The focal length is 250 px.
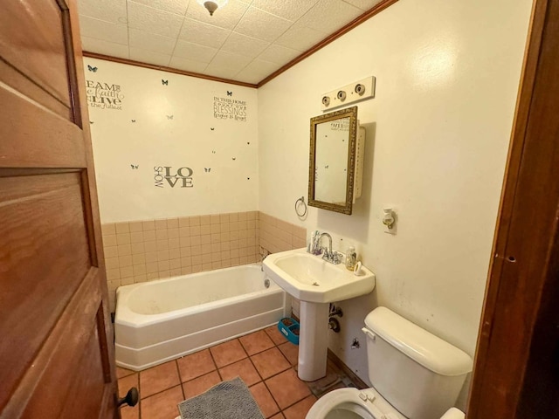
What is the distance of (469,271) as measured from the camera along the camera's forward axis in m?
1.09

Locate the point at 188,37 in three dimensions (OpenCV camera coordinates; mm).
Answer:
(-635, -1200, 1740)

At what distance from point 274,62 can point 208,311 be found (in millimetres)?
2157

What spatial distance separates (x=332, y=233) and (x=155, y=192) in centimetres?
169

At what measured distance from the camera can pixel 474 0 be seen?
39.7 inches

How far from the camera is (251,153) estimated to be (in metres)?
2.79

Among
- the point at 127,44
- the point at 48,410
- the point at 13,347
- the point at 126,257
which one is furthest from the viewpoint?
the point at 126,257

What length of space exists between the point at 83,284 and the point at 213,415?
1.46 metres

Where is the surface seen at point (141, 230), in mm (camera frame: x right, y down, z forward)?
(-1303, 201, 2355)

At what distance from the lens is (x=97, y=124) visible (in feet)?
6.86

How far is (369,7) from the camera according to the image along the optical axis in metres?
1.40

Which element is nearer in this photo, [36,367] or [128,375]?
[36,367]

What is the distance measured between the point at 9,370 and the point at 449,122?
4.82 feet

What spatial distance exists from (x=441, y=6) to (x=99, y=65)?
2.39 metres

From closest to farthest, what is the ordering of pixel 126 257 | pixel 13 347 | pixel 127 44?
pixel 13 347 < pixel 127 44 < pixel 126 257

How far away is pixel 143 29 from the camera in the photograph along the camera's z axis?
164 cm

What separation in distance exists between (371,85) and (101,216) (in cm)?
236

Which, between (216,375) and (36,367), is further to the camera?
(216,375)

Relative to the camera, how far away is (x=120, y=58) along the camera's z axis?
6.82ft

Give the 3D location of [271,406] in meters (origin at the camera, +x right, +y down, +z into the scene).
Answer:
(-0.05, 1.24, 1.57)

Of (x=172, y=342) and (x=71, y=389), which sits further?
(x=172, y=342)

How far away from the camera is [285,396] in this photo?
1637 mm

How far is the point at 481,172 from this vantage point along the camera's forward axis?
1.03 metres
